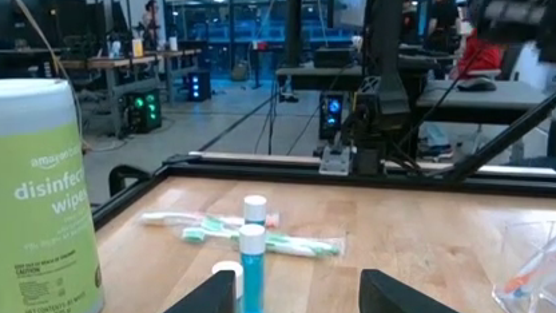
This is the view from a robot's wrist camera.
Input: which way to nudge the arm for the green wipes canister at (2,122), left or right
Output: Left
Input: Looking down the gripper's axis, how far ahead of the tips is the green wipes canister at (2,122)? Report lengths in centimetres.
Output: Around 21.6 centimetres
